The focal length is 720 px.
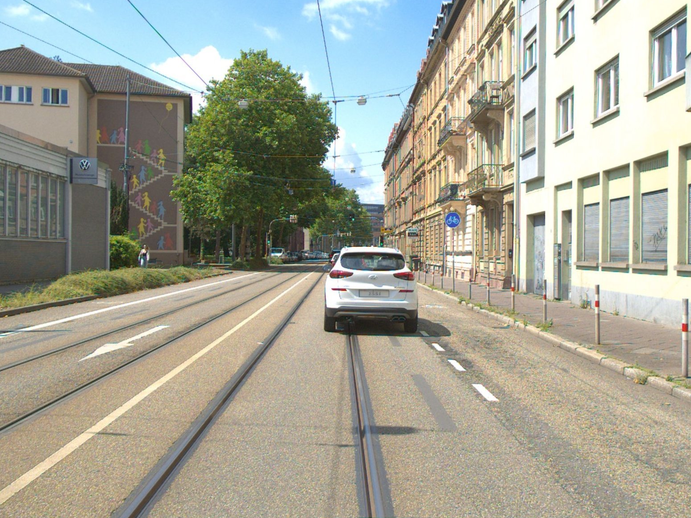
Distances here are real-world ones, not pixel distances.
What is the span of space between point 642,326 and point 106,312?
1250 centimetres

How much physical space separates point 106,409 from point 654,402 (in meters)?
5.72

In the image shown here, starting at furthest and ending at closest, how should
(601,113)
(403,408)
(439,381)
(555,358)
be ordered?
(601,113) > (555,358) > (439,381) > (403,408)

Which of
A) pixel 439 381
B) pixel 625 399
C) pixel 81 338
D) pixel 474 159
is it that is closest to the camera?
pixel 625 399

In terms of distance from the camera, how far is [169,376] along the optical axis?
8.78m

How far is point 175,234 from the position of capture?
62024 millimetres

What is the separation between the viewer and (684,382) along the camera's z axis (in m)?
8.63

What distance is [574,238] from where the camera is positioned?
69.3 feet

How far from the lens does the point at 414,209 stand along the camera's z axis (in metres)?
67.1

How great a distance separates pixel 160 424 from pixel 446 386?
3485mm

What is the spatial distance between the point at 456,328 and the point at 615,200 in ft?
21.0

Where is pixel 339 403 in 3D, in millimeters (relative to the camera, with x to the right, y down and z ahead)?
(-65, 1406, 7367)

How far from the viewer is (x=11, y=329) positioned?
14.4 m

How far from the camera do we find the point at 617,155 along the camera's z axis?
58.8ft

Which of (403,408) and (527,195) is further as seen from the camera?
(527,195)

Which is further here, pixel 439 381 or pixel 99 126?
pixel 99 126

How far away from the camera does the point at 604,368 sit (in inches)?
403

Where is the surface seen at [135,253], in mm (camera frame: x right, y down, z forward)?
(-12597, -297, 43666)

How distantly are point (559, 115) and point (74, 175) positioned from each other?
23.2 m

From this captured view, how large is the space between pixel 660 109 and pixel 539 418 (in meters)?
10.9

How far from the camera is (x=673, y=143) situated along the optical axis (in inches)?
584

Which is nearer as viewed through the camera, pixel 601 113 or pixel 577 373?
pixel 577 373

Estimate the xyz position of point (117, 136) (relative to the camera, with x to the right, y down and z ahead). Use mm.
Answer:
(-19130, -9804, 60961)
